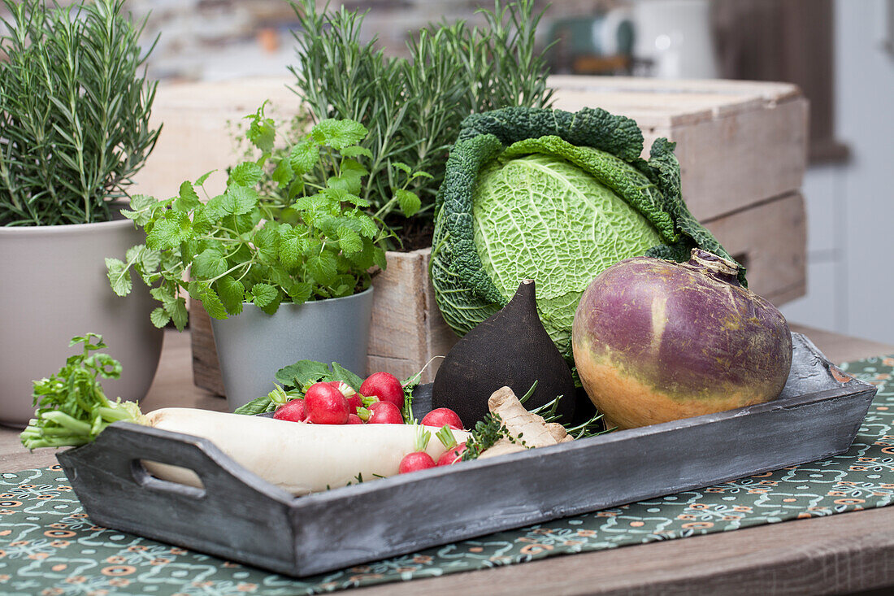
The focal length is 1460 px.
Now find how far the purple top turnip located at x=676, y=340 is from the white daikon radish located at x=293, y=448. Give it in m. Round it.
0.24 m

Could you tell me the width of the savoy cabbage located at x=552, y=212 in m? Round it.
0.18 m

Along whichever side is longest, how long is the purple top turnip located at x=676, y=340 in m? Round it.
0.13 m

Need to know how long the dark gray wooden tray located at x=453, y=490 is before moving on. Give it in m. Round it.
0.42 m

